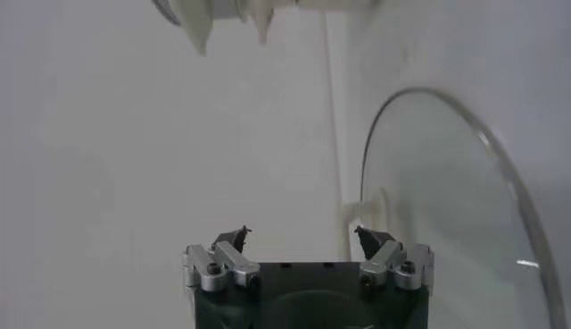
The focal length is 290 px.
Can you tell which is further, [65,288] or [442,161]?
[65,288]

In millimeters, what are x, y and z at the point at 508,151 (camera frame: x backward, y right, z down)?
(-160, 122, -8)

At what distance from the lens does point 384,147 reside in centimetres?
32.7

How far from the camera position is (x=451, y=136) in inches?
8.22

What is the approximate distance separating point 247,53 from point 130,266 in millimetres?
454

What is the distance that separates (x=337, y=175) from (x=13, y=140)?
591 mm

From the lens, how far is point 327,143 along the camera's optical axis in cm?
56.5

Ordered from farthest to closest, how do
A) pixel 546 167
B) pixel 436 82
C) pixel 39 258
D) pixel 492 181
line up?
pixel 39 258 > pixel 436 82 > pixel 492 181 > pixel 546 167

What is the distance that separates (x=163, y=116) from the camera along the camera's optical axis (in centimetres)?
55.0

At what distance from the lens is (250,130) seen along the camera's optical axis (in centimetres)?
56.2

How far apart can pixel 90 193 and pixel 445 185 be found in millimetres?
575

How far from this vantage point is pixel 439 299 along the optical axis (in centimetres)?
24.0

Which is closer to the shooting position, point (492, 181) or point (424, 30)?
point (492, 181)

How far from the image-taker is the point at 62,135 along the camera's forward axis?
53.5cm

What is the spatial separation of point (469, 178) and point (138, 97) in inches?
21.70

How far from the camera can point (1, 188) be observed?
52.3 cm

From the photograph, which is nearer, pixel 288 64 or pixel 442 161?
pixel 442 161

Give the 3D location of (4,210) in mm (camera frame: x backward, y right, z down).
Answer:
(-522, -506, 80)

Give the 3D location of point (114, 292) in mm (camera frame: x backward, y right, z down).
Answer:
(-531, -315, 231)

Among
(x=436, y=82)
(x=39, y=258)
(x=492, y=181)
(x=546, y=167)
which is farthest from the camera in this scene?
(x=39, y=258)

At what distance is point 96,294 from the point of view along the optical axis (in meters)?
0.528

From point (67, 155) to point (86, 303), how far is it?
0.272 m

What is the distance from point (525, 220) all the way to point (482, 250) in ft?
0.138
